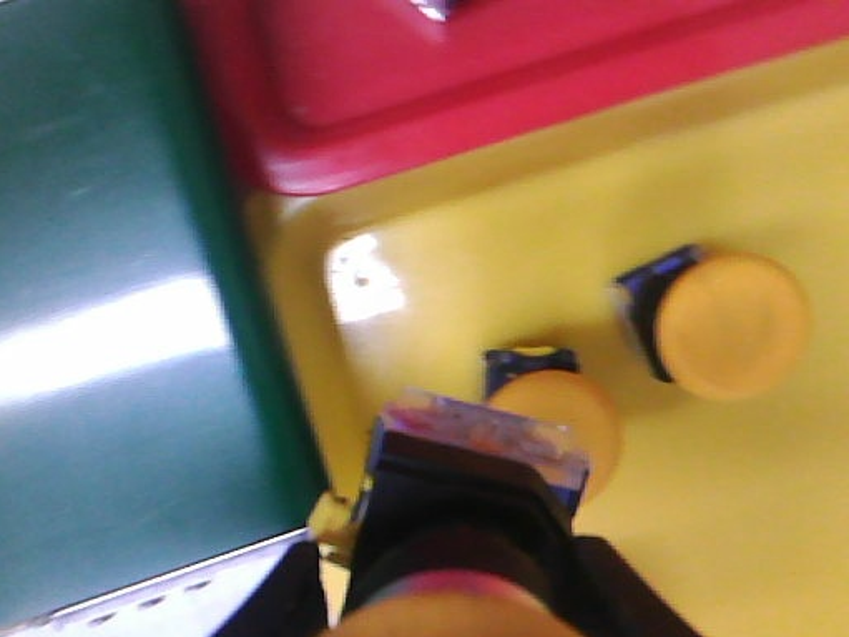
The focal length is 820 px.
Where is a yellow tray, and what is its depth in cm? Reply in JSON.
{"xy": [803, 516], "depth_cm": 29.2}
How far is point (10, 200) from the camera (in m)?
0.209
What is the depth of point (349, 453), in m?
0.264
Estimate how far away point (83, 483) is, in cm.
21.9
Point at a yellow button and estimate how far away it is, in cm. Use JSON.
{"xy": [733, 328], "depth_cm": 20.8}
